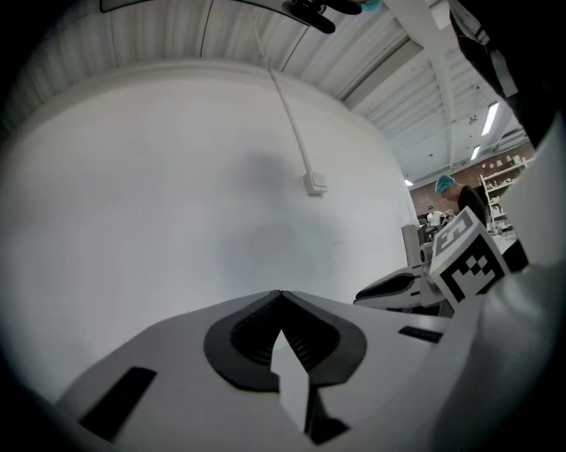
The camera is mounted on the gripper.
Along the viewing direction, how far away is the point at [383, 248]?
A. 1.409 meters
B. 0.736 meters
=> B
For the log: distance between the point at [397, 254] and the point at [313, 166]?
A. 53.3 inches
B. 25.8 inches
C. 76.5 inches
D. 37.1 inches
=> D
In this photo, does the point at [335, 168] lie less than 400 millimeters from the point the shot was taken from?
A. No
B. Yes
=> A
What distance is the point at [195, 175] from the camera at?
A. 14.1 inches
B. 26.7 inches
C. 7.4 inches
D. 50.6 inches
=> A
